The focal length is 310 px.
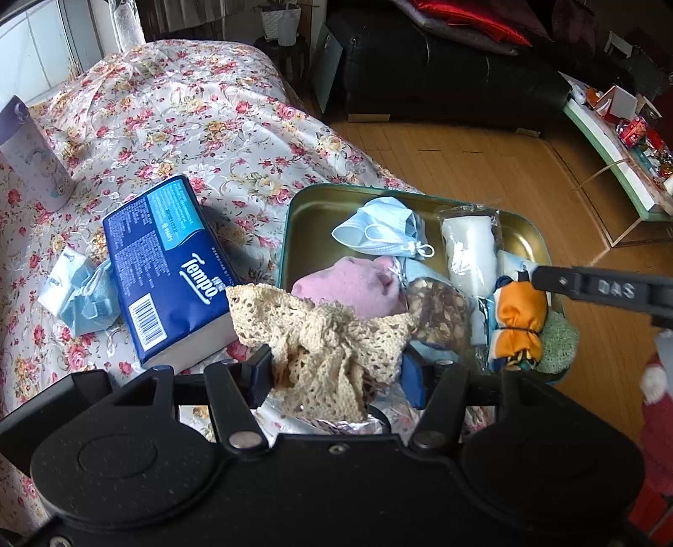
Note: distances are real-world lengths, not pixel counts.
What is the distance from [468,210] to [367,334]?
9.25 inches

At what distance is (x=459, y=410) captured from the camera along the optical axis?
7.0 cm

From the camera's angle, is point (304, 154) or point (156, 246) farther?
point (304, 154)

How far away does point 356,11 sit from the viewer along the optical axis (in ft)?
2.658

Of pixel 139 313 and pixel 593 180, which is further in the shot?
pixel 593 180

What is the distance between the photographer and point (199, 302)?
204 mm

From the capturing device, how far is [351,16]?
0.795 metres

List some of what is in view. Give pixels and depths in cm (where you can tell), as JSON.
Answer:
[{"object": "tin", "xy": [294, 210], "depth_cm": 30.2}, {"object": "lace cloth", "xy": [324, 336]}]

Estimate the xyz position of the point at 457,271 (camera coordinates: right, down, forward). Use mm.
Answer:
(115, -3, 292)

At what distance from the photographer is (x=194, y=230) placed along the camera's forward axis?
0.759ft

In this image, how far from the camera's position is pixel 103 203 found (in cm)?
31.1

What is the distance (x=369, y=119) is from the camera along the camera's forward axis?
101.9 cm

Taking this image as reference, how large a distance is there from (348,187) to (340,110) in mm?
859

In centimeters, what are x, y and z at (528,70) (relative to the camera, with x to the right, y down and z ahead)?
(71.0, -76.4, 82.7)

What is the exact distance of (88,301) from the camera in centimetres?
20.4

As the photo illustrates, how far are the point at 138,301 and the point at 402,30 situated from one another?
1032 mm

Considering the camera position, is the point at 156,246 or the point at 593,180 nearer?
the point at 156,246

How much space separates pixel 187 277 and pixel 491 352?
0.854ft
